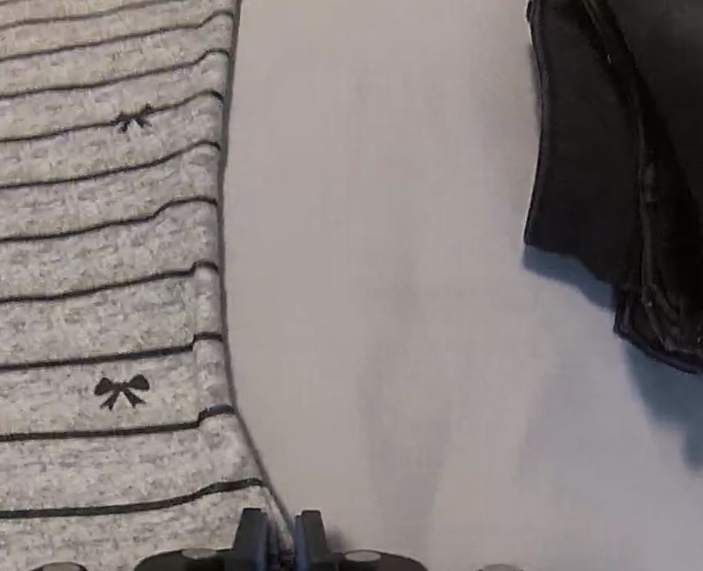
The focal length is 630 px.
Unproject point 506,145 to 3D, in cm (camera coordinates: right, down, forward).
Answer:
(6.4, -5.8, 25.0)

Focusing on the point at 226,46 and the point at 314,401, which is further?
the point at 226,46

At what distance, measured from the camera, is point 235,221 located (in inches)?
8.98

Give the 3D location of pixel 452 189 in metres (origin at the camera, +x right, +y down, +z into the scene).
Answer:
(0.039, -0.037, 0.239)

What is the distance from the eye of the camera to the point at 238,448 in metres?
0.18

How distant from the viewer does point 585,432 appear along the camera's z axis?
0.20 m

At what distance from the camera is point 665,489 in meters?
0.19

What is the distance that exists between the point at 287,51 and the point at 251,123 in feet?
0.15

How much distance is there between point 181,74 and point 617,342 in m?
0.20

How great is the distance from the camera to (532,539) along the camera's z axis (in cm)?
18.5

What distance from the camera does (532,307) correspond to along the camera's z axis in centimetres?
21.9

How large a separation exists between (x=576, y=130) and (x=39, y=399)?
197 mm

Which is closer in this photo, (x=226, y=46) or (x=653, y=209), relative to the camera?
(x=653, y=209)

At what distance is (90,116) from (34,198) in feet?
0.14

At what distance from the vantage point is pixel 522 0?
0.967ft

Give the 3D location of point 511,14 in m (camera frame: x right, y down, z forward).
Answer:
(0.081, -0.136, 0.289)

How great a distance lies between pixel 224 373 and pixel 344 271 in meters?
0.06

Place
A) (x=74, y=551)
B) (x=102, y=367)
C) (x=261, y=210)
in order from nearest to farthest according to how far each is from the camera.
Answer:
(x=74, y=551) < (x=102, y=367) < (x=261, y=210)

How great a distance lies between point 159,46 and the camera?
0.842 ft

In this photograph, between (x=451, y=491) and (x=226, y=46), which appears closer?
(x=451, y=491)

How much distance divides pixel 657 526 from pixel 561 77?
0.16 metres

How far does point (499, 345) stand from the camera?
0.696ft

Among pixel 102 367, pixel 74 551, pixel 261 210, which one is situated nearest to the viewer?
pixel 74 551
